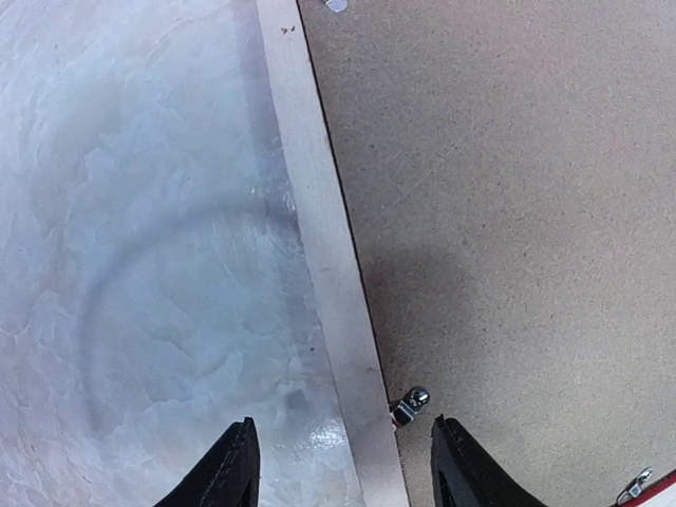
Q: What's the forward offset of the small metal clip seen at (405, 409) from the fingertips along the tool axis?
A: About 26 mm.
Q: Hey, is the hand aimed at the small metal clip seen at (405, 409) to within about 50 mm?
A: Yes
